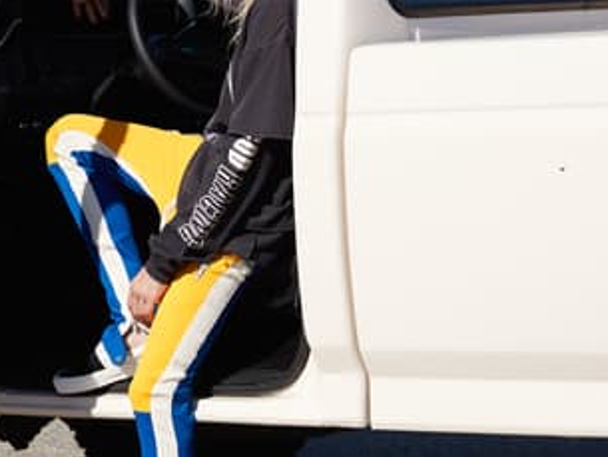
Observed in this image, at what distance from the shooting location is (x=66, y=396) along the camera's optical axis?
5.32 meters

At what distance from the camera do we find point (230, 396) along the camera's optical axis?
197 inches

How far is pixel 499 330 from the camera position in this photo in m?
4.51

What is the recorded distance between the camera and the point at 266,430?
604 centimetres

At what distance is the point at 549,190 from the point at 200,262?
0.94 m

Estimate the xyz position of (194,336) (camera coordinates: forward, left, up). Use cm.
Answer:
(492, 26, -25)

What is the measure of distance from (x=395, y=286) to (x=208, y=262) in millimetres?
518

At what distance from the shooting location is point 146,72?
5165mm

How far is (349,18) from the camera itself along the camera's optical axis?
475 centimetres

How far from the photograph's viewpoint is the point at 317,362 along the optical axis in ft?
15.8

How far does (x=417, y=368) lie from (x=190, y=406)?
0.62 m

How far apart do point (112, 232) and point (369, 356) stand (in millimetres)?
882

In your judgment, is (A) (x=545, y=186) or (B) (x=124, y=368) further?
(B) (x=124, y=368)

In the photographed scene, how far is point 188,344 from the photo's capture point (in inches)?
194

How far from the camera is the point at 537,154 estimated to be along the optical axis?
4367 mm

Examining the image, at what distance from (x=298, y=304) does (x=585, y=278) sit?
2.81ft

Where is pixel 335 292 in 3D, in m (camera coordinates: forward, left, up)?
(4.69, -0.07, -0.14)

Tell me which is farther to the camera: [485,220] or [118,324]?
[118,324]

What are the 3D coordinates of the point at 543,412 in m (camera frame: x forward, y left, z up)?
(4.54, -0.52, -0.40)

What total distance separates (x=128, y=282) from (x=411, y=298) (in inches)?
37.4
